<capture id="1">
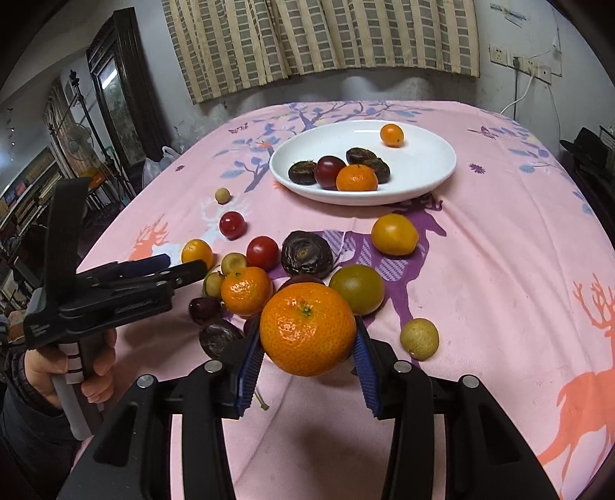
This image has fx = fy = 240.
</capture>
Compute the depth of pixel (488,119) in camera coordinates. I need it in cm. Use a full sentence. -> In this image, the depth of pixel (488,119) is roughly 37.9 centimetres.
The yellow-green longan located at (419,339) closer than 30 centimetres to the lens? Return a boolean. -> true
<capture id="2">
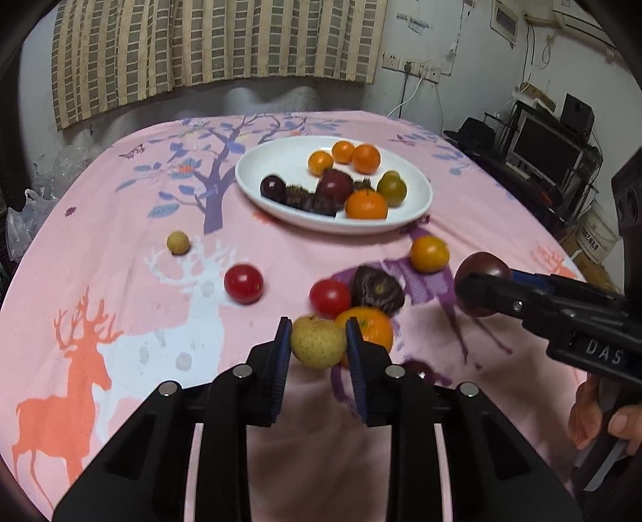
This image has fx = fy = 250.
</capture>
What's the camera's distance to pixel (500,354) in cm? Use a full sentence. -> Relative to the camera, pixel (500,354) sits at a depth of 16.7 centimetres.
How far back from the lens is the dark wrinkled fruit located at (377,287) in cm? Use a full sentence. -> From where the picture was taken, the dark wrinkled fruit located at (377,287) is about 18.5 centimetres away.
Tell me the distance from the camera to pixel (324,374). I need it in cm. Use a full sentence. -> In this image, the depth of pixel (324,374) is roughly 15.5 centimetres.
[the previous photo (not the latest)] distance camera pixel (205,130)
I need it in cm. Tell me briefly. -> The distance from the camera to pixel (205,130) is 101.5 centimetres.
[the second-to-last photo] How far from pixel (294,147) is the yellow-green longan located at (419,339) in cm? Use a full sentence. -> As the crow flies, the yellow-green longan located at (419,339) to pixel (294,147) is 33.3 centimetres.
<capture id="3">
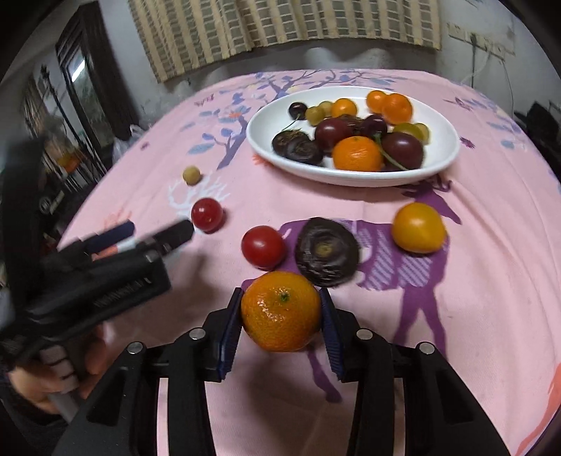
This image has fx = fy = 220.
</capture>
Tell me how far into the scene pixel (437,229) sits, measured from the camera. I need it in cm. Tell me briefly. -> The range from the camera to pixel (437,229) is 11.7 centimetres.
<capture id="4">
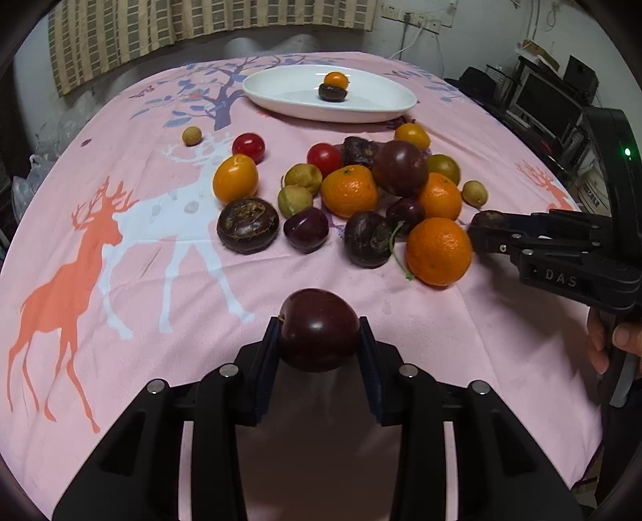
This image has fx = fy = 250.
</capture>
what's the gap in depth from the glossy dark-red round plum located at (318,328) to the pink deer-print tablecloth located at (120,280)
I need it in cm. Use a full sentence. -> In this image, the pink deer-print tablecloth located at (120,280) is behind the glossy dark-red round plum located at (318,328) by roughly 4.1 centimetres.
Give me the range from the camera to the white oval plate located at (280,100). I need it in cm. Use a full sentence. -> The depth of the white oval plate located at (280,100) is 22.3 centimetres.
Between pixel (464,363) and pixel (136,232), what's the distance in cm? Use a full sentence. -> Measured in 3D, the distance from pixel (464,363) to pixel (136,232) is 25.4 centimetres.
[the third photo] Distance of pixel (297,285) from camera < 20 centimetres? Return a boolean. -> true
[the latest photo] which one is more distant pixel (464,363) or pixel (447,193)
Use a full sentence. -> When pixel (464,363) and pixel (447,193) are compared by camera distance, the farther is pixel (447,193).
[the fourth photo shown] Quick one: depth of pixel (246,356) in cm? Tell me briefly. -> The depth of pixel (246,356) is 8.8 centimetres.
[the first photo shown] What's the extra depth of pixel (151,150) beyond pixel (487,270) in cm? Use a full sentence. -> Behind pixel (487,270), at a greater camera distance, sits pixel (151,150), by 103.8 centimetres.
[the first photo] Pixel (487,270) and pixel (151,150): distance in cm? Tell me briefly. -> Pixel (487,270) and pixel (151,150) sit about 176.3 centimetres from each other.
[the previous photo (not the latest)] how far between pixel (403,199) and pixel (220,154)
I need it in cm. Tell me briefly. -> Pixel (403,199) and pixel (220,154) are 23.4 centimetres apart.
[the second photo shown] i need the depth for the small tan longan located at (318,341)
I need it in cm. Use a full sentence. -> The camera sees the small tan longan located at (318,341) at a depth of 10.4 centimetres.
